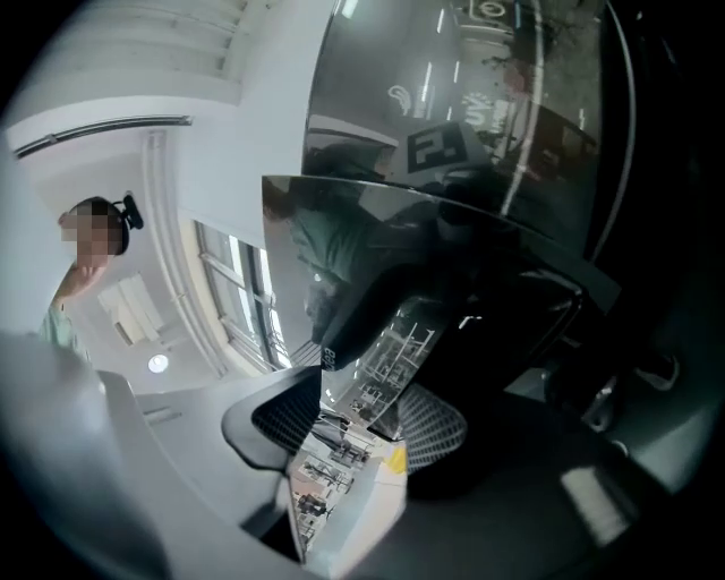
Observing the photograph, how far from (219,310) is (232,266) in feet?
5.98

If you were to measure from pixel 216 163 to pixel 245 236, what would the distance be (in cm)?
78.6

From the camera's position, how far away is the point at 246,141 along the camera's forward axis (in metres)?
0.90

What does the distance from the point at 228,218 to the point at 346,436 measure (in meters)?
3.19

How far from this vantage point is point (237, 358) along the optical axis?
3340 mm

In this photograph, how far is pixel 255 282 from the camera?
1.94 meters

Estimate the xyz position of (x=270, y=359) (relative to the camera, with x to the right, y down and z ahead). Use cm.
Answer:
(-149.9, 134.6, 261.2)

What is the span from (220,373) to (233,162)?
5167mm

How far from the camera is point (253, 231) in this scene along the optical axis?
122.5 centimetres

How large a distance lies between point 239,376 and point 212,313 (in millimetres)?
1976

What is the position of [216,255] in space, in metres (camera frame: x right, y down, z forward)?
(-2.310, -0.433, 2.336)

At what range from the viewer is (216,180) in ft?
3.89

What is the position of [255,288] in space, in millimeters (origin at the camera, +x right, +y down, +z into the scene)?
(-1284, 83, 1973)

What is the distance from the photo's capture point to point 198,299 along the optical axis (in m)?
2.70

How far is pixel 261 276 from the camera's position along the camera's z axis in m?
1.94

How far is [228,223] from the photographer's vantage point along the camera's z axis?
4.387 ft

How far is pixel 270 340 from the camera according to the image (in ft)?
7.74
